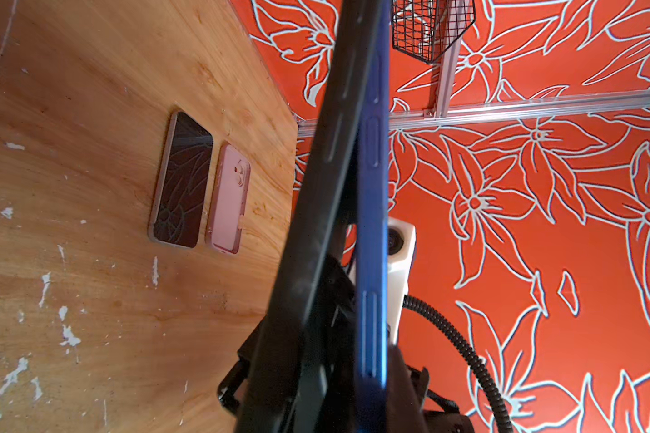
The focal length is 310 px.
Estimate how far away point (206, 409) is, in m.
0.391
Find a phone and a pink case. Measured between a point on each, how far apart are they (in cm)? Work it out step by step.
Phone: pixel (184, 172), depth ≈ 36.6 cm
Pink case: pixel (233, 172), depth ≈ 48.1 cm
Offset across the image ≈ 1.2 cm
Depth offset = 48.1 - 36.6 = 11.5 cm
Straight-line distance = √(offset across the image² + depth offset²) = √(1.2² + 11.5²) = 11.6 cm
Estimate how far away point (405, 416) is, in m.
0.067
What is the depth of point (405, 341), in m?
0.685
